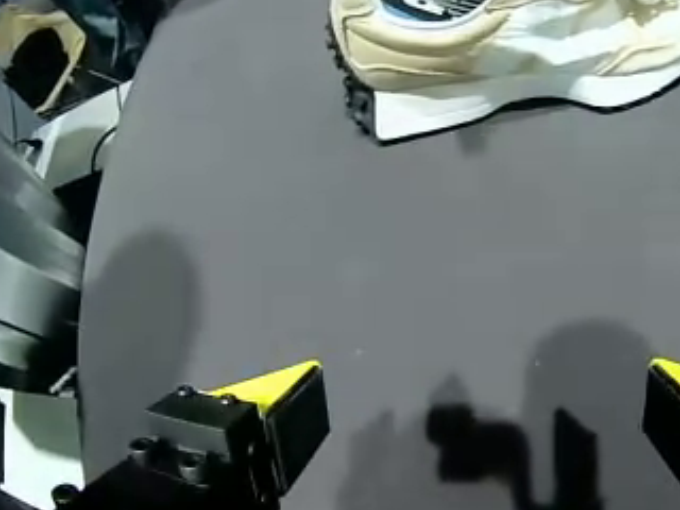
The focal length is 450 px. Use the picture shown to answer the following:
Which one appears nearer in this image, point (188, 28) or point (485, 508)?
point (485, 508)

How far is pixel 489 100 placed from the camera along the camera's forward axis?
0.869 ft

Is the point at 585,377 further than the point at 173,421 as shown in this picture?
Yes

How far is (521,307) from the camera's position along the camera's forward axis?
0.23m

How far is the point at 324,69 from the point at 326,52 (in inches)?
0.79

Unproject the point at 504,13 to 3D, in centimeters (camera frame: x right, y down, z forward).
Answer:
(7.8, -12.4, 19.6)

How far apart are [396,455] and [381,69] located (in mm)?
216

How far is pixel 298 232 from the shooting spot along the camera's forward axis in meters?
0.30

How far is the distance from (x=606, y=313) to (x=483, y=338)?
0.228 ft

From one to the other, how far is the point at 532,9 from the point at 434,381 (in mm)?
206

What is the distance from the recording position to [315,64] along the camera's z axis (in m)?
0.35

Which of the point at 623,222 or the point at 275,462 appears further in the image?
the point at 623,222

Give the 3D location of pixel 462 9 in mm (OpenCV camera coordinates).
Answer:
(64, -143, 229)

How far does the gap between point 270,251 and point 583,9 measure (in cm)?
24.3

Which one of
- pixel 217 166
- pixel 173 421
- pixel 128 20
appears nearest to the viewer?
pixel 173 421

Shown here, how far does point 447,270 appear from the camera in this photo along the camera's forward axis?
0.828 ft

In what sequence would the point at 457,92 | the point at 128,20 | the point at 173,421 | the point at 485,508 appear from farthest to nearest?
1. the point at 128,20
2. the point at 457,92
3. the point at 485,508
4. the point at 173,421

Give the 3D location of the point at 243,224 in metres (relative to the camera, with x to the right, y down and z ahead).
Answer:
(-0.069, -0.020, 0.315)

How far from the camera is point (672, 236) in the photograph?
8.17 inches

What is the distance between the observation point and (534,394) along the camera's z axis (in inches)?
8.36

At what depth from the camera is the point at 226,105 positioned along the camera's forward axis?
1.206 feet

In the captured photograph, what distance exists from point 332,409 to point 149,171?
0.26m

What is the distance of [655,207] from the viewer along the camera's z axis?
0.22 m
